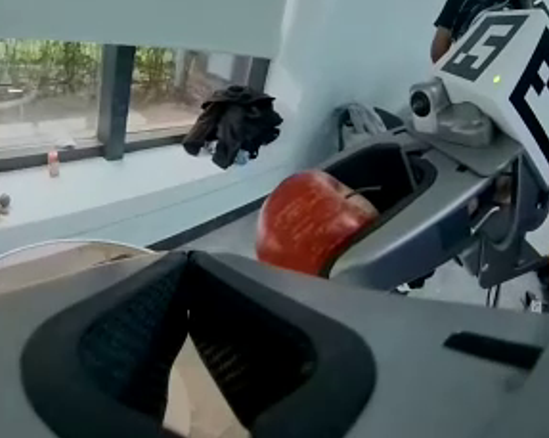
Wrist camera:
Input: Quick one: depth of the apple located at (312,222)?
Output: 16.2cm, roughly.
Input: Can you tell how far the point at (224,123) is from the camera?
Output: 148.0cm, roughly.
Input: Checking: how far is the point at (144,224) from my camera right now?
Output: Its depth is about 116.7cm.
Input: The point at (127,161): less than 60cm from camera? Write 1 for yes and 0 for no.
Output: 0
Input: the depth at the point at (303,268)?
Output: The point at (303,268) sits about 16.3cm away.
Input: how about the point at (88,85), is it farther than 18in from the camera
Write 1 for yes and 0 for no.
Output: 1
